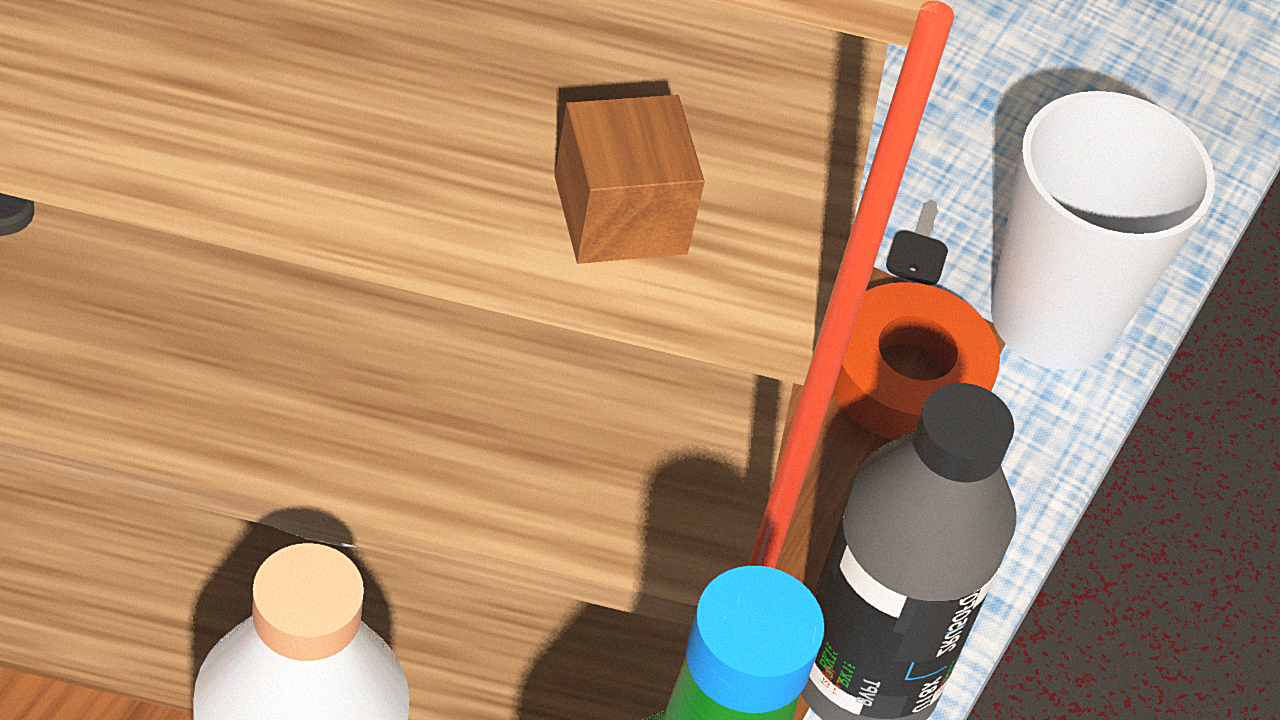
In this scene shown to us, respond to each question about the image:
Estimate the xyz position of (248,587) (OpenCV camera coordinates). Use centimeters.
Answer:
(-14.0, 8.1, 92.5)

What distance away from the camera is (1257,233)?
228.1 cm

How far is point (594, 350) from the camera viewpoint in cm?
84.3

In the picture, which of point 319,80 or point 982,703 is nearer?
point 319,80

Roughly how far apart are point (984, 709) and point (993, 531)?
3.714 feet

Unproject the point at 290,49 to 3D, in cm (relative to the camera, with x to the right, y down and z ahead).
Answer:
(-9.8, -8.7, 72.8)

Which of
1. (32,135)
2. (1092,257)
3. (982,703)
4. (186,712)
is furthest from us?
(982,703)

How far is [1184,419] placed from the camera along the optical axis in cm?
214.5

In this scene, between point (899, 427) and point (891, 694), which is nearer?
point (891, 694)

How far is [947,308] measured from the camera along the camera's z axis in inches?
40.82

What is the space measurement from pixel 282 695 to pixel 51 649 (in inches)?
8.07

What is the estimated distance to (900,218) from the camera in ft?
3.570

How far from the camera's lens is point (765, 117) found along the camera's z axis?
73.6 cm

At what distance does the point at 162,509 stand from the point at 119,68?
0.263 metres

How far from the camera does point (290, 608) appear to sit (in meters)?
0.705

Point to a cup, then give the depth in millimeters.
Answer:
(1106,184), 1041 millimeters

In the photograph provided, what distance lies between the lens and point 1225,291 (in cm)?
223.6

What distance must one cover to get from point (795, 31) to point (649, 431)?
144 mm
